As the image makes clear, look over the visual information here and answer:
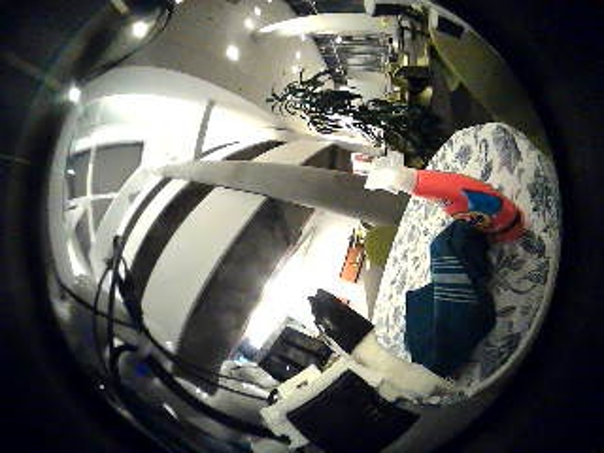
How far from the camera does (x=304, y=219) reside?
3540mm

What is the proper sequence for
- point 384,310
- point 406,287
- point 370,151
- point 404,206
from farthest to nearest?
point 370,151 → point 404,206 → point 384,310 → point 406,287

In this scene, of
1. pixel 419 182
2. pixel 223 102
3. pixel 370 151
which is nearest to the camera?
pixel 419 182

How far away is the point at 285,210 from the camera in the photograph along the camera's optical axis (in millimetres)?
2705

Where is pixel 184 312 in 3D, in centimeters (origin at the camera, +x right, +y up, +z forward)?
(-153.9, -117.7, 136.8)

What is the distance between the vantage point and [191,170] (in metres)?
2.801

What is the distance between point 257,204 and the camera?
7.208 feet

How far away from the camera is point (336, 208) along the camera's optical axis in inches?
71.64

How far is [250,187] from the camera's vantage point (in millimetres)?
2269

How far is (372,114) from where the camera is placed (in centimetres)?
117.2

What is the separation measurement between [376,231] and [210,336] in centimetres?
302.6

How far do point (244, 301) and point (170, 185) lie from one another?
12.419ft

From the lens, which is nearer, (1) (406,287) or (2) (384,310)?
(1) (406,287)

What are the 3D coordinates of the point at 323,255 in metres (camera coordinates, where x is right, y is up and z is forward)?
(0.860, -1.159, 5.126)

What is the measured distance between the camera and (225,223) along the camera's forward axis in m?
2.070

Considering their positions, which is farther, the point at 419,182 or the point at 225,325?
the point at 225,325

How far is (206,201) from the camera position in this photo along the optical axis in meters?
2.445

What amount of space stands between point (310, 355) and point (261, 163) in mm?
4614

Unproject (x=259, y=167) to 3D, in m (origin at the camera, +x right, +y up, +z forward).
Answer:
(-0.646, 0.909, 2.168)

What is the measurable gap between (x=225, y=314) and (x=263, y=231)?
64.43 inches

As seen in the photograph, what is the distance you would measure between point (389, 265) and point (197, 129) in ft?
16.156

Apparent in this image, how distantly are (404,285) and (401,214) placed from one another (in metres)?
1.324

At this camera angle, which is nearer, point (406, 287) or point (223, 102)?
point (406, 287)
